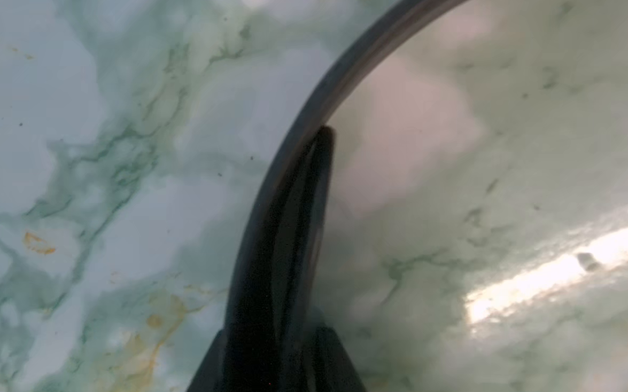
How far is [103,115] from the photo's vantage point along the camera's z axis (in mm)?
92

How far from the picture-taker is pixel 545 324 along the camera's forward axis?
0.094 metres

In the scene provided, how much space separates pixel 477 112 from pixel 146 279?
9.6 cm

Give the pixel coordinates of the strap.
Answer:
[404,11]

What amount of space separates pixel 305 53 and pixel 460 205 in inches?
1.92

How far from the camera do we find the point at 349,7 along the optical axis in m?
0.080

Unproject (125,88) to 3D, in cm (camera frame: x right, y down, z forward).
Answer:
(-5.2, -2.8, 9.0)

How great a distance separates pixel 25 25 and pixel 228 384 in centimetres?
10.5

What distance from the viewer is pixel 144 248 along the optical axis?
0.331ft

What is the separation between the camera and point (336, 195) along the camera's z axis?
91 mm

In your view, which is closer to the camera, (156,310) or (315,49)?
(315,49)

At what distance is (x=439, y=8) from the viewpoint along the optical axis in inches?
3.11

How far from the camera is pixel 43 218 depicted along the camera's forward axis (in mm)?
102

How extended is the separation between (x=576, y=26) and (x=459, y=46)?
0.022 m

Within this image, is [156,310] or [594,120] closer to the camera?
[594,120]

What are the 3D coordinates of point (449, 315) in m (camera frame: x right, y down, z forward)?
(0.031, 0.026, 0.096)

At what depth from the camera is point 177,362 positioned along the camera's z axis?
0.108 metres
